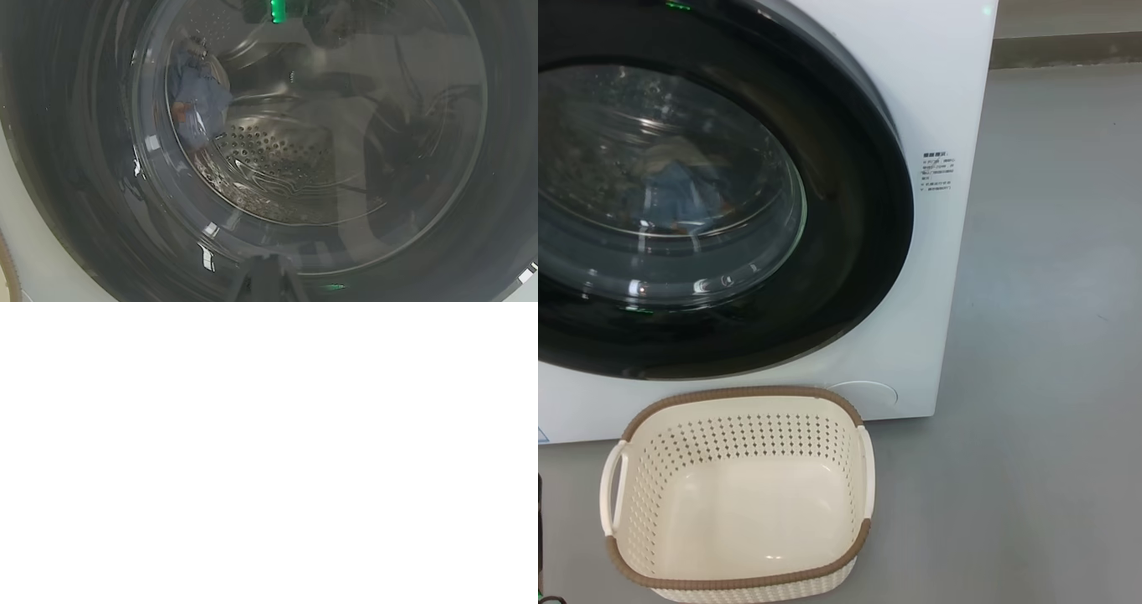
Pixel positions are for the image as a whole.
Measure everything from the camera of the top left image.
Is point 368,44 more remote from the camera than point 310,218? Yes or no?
No

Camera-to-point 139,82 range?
34.7 cm

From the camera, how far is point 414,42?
33.2 cm

